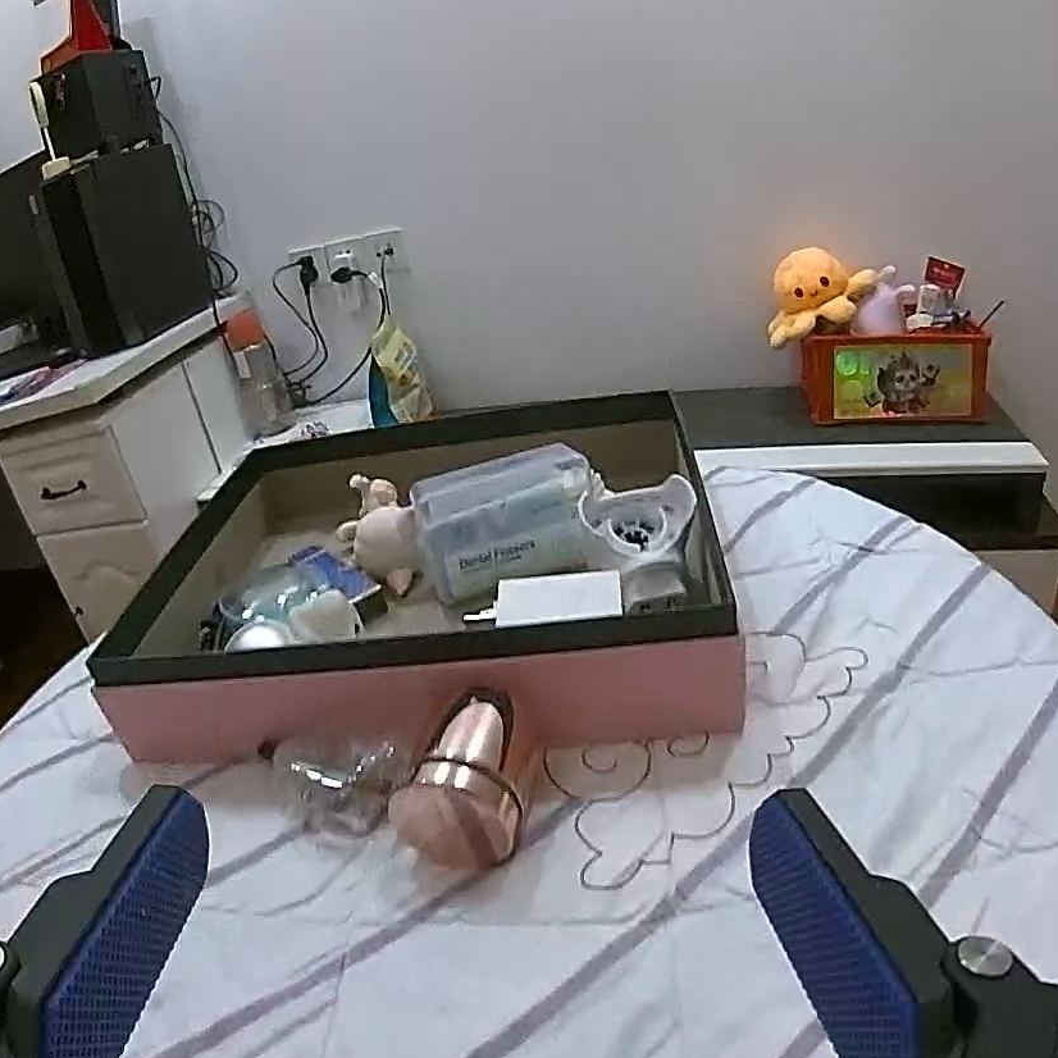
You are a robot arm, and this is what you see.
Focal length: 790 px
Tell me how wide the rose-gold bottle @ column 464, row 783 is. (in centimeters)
4.1 centimeters
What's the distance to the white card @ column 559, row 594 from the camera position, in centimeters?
30.9 centimeters
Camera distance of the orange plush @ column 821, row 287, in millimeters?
1137 millimeters
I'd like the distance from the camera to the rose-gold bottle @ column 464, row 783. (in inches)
10.2 inches
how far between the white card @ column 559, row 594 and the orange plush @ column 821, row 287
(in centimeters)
110.5 centimeters
